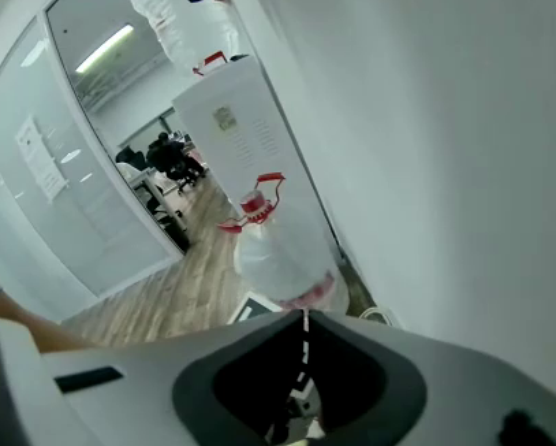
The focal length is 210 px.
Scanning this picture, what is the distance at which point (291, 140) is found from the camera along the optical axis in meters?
0.605

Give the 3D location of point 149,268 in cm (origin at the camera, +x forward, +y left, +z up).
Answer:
(171.4, 114.1, -40.9)

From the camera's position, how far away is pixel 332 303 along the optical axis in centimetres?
59.2

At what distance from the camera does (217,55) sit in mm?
494

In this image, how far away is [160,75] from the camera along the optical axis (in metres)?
3.302

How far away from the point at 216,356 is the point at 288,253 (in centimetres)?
45.0

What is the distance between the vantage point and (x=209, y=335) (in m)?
0.078

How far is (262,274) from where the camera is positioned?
509 mm

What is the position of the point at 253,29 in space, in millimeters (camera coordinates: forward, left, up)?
(375, 72, 448)

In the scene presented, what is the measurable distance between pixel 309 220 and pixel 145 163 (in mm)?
2709

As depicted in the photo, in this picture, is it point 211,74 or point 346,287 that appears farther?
point 346,287

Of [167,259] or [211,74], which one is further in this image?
[167,259]

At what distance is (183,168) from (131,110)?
175.5 cm

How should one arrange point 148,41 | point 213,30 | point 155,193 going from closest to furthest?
point 213,30, point 155,193, point 148,41

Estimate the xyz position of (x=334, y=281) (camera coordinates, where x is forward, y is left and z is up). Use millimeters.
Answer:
(592, -164, -175)

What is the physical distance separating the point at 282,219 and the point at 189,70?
543mm

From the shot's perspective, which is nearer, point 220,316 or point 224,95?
point 224,95

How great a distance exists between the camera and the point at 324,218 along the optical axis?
2.480ft

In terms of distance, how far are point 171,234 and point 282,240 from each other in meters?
1.553

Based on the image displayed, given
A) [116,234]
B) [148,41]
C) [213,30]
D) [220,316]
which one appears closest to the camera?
[213,30]

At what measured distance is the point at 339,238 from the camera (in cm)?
73.3

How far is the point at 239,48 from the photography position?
513mm

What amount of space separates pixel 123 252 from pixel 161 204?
2.168 ft
